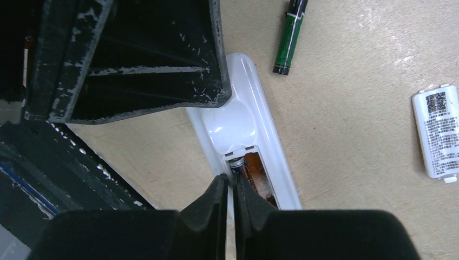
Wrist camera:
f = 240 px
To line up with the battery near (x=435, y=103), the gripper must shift right.
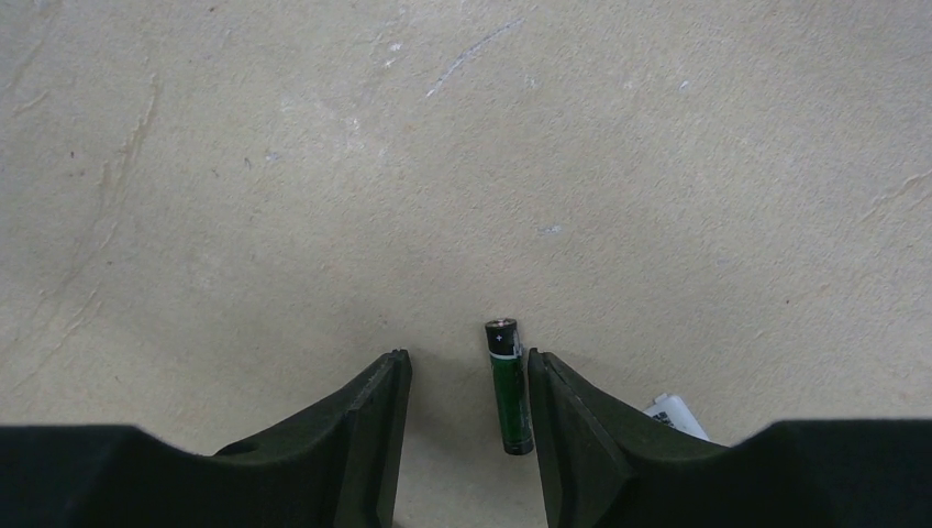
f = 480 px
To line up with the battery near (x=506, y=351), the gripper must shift right.
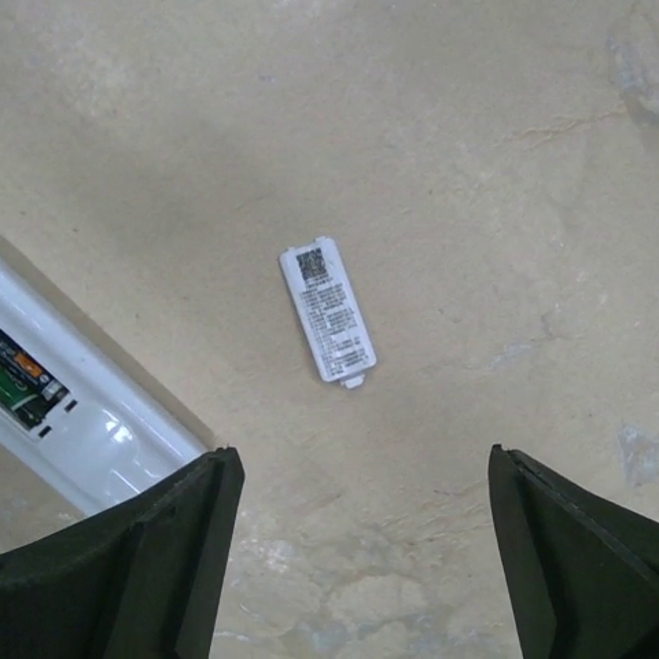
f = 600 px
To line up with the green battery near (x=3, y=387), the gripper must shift left.
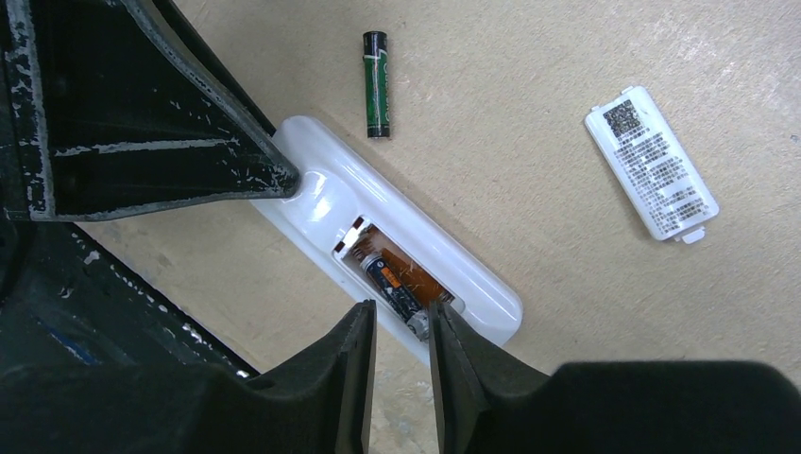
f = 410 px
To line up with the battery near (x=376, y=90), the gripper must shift left.
